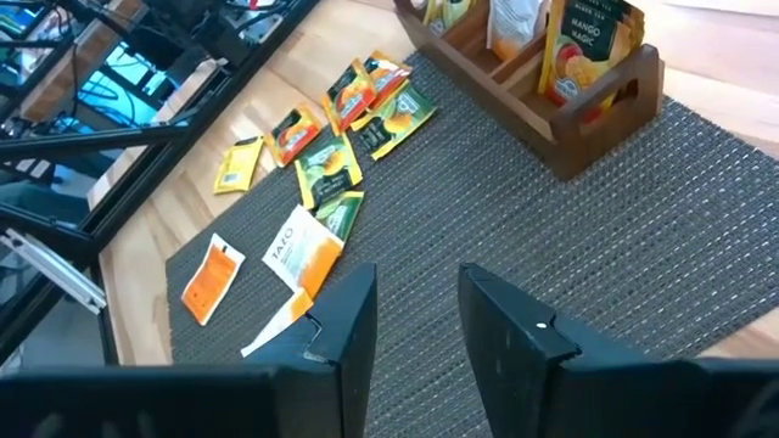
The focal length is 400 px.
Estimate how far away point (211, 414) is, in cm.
3.4
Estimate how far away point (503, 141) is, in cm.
31.9
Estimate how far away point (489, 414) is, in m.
0.086
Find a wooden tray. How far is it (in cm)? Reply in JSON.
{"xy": [569, 144], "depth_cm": 25.0}
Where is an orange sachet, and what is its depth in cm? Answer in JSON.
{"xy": [207, 287], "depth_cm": 41.9}
